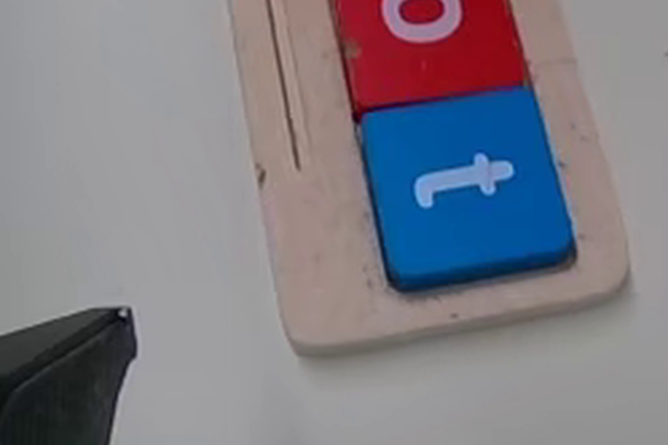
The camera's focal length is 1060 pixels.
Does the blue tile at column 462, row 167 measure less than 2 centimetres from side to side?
No
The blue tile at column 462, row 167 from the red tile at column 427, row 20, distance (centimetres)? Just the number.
2.9
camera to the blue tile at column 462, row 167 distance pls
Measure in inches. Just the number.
7.1
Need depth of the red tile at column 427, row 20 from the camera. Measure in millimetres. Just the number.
190
